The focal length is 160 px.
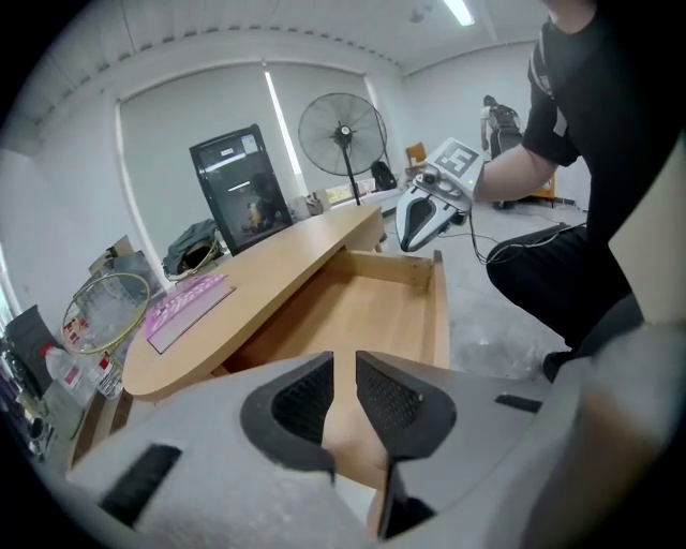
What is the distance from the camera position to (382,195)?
7.571ft

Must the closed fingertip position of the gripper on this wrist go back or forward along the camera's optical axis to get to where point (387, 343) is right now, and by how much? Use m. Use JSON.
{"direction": "forward", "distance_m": 0.132}

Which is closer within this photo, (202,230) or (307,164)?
(202,230)

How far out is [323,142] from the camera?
3.910 ft

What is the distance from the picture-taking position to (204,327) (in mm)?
174

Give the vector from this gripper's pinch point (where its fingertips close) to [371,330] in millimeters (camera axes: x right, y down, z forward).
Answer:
(42, 48, 159)

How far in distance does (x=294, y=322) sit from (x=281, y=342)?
0.166 feet

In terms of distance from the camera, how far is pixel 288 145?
157.8 centimetres

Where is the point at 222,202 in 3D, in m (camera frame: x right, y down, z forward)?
(-0.611, -0.359, 0.674)

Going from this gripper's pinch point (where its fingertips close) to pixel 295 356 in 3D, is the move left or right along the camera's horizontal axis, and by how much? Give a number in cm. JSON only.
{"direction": "left", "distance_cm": 8.6}

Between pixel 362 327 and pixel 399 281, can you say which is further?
pixel 399 281

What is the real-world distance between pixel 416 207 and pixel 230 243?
2.858 feet

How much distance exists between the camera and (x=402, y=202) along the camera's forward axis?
0.832 ft

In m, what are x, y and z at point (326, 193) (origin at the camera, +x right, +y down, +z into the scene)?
(-0.191, -0.931, 1.789)

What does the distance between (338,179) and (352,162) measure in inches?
28.90

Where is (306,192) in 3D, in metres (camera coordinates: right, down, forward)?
(-0.453, -0.994, 1.860)

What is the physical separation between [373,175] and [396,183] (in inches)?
16.33

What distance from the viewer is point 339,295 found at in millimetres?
358

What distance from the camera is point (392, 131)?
219.8cm

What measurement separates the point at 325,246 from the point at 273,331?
20.2cm

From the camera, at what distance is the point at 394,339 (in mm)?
246

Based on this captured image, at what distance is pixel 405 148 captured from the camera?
2409mm

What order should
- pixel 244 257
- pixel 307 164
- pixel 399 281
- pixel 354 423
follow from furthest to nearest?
pixel 307 164 → pixel 244 257 → pixel 399 281 → pixel 354 423

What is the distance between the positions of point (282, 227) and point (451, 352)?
3.265 feet

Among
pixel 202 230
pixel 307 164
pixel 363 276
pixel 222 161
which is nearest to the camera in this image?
pixel 363 276

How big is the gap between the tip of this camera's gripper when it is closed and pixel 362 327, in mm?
176

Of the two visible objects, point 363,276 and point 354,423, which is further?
point 363,276
